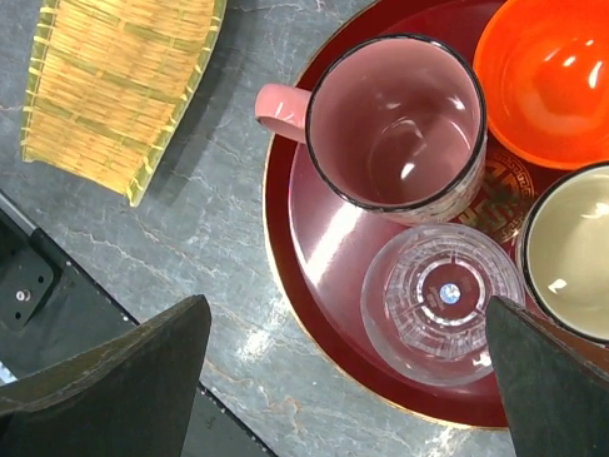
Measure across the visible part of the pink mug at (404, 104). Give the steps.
Physical size: about 8.5 cm
Endpoints: (329, 185), (454, 51)
Size in pixels = sqrt((454 - 329)^2 + (185 - 51)^2) = 183 px
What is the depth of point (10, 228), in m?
0.431
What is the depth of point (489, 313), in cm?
14.7
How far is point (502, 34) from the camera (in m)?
0.283
